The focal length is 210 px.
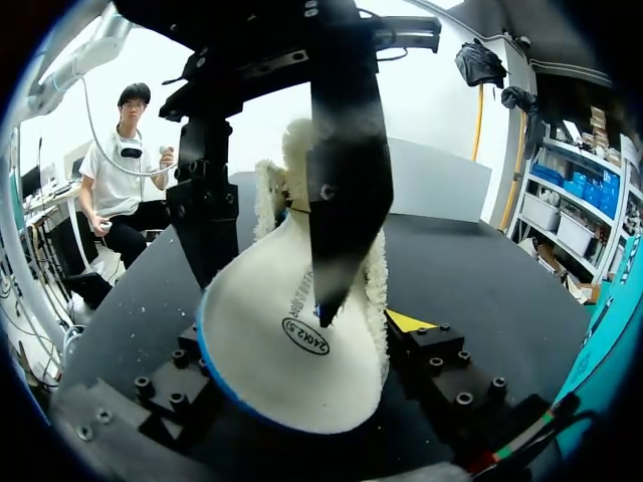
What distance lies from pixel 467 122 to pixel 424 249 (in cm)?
181.4

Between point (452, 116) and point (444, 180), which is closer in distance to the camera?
point (444, 180)

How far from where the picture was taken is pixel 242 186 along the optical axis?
1.583 ft

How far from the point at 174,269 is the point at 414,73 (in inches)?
71.21

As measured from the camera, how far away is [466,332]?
136 mm

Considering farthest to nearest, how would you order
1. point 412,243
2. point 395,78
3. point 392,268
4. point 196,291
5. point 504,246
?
1. point 395,78
2. point 504,246
3. point 412,243
4. point 392,268
5. point 196,291

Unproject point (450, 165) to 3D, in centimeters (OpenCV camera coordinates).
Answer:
(25.4, -14.7, 34.7)

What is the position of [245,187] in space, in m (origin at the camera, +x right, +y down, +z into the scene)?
(-0.184, -0.124, 0.471)

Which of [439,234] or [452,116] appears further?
[452,116]

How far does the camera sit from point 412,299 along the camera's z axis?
17.5 centimetres

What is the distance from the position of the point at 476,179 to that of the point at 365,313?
0.447 m

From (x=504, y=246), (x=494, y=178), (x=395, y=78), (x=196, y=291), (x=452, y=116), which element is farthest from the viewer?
(x=494, y=178)

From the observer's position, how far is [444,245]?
28.7 cm

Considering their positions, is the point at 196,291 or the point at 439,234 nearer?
the point at 196,291

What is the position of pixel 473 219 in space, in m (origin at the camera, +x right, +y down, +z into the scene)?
(0.362, -0.047, 0.413)

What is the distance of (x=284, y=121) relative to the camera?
1259mm

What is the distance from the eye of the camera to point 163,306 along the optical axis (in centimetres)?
13.1

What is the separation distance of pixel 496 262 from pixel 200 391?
1.236 feet

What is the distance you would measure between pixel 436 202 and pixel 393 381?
14.80 inches

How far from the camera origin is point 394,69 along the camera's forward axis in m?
1.117

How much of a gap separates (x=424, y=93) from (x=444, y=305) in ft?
5.576

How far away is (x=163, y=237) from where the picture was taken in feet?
0.750

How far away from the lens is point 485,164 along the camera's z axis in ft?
4.754
